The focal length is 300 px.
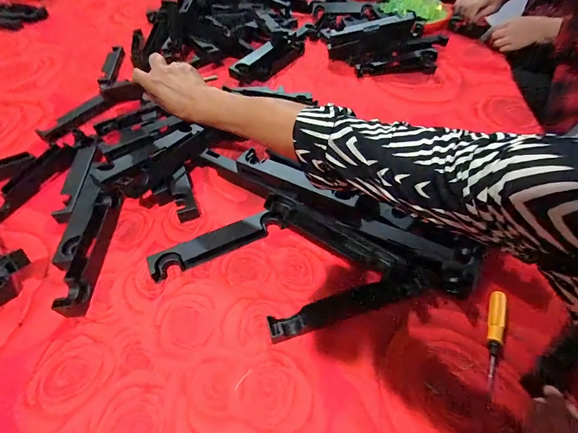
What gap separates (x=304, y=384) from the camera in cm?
32.0

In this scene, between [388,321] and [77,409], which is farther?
[388,321]

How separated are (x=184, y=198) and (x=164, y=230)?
0.059 meters

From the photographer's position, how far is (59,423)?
29.0 cm

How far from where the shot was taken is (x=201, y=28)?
76.7cm

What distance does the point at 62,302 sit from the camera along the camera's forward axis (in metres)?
0.352

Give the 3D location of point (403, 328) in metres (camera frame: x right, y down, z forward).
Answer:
(0.135, 0.131, 0.366)

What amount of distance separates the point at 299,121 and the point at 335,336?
24.5 cm

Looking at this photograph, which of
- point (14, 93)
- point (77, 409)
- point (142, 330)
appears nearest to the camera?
point (77, 409)

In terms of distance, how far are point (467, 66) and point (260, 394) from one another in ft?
2.907

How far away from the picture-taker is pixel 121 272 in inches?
16.00

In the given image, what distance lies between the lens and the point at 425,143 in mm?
254

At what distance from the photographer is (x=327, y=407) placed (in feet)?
1.002

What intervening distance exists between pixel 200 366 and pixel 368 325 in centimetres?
19.5

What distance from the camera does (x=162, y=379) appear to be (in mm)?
317

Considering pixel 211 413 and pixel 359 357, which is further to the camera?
pixel 359 357

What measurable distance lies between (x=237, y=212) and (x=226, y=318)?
166 mm

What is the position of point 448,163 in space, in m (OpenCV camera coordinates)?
(0.125, -0.042, 0.237)

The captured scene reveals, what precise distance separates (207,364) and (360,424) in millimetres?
163

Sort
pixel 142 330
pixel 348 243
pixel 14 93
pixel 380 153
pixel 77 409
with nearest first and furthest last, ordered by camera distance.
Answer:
1. pixel 380 153
2. pixel 77 409
3. pixel 142 330
4. pixel 348 243
5. pixel 14 93

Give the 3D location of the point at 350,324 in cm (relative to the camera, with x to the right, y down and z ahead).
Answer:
(7.3, 12.7, 36.7)

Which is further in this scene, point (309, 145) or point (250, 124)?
point (250, 124)

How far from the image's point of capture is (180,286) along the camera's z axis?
392 mm
